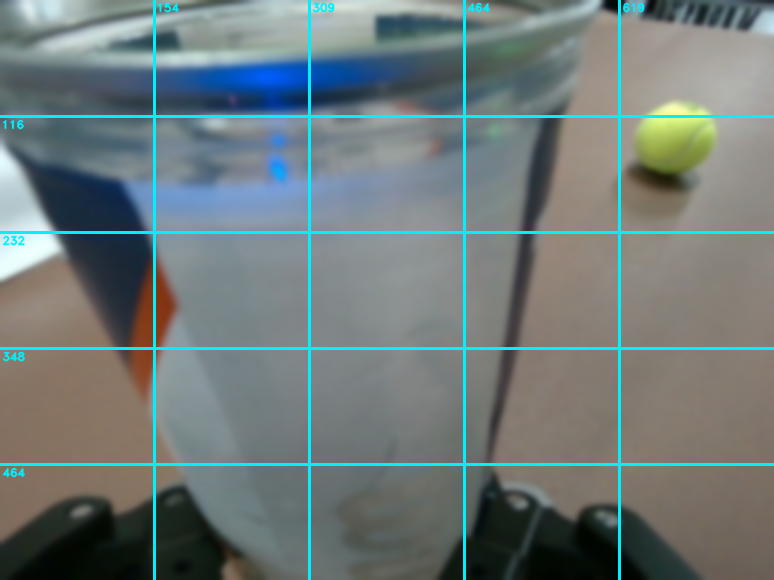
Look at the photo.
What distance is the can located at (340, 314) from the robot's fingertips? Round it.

11cm.

